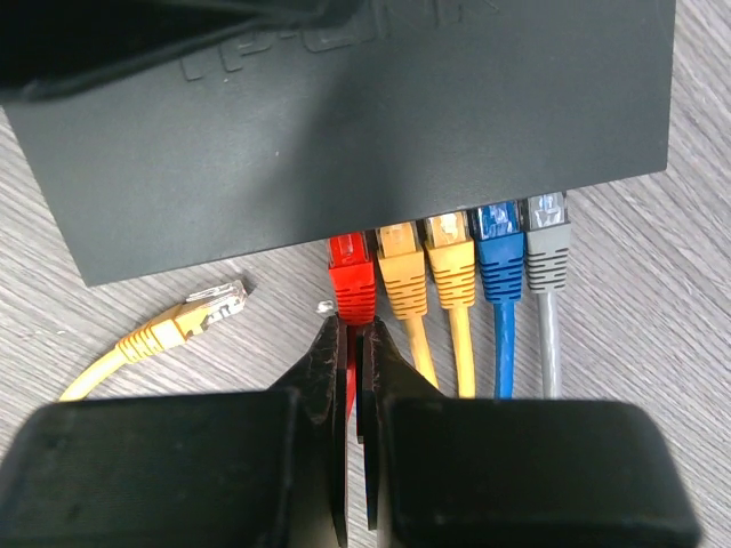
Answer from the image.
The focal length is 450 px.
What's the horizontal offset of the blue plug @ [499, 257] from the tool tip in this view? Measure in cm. 4.1 cm to the right, more or less.
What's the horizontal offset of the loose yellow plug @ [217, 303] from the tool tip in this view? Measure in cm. Best guess: 4.5 cm to the left.
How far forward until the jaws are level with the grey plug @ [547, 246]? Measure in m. 0.007 m.
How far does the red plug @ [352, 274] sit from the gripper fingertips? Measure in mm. About 28 mm straight-line.
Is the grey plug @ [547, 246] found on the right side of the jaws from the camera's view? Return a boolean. True
